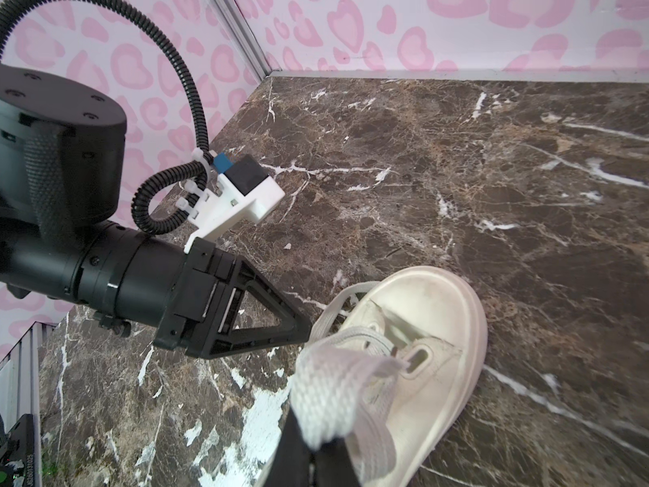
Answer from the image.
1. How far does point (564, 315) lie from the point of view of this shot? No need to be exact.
Roughly 20cm from the viewpoint.
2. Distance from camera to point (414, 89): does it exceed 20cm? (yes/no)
yes
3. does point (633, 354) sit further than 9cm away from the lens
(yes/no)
yes
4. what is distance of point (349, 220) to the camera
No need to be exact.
32cm, roughly.
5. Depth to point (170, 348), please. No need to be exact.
Depth: 15cm.
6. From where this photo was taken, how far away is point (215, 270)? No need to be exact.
Roughly 18cm from the viewpoint.
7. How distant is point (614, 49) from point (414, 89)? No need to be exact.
Roughly 19cm in a straight line.
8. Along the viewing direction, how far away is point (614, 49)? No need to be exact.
28cm or so.
